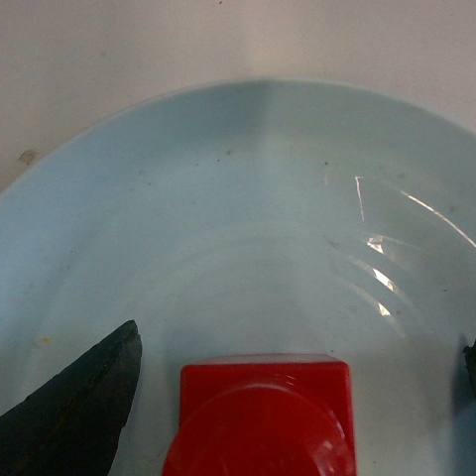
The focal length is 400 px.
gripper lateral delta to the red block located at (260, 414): left by 1.0 centimetres
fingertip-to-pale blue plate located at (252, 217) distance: 3.9 centimetres
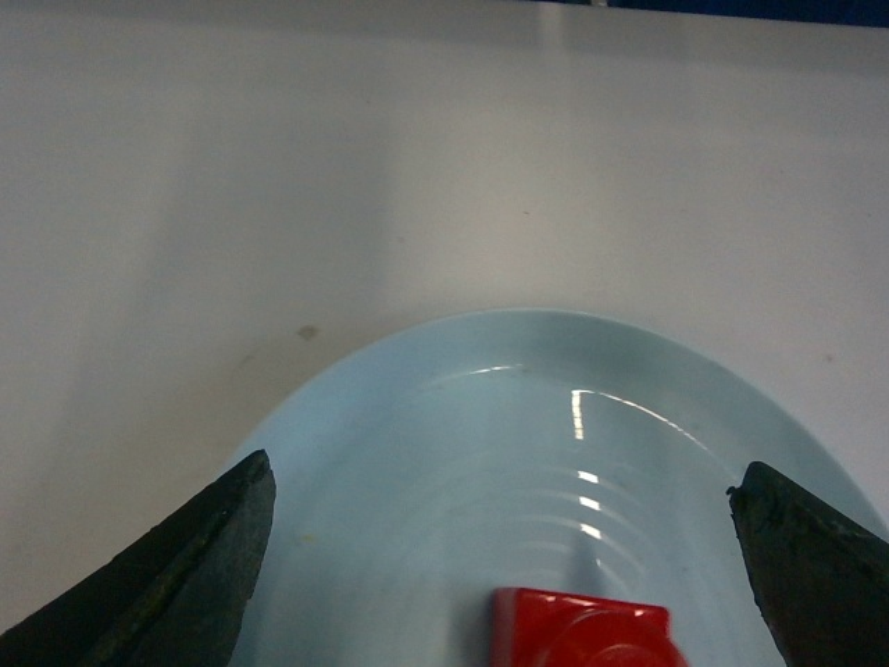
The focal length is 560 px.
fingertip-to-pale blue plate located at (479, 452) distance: 5.8 centimetres
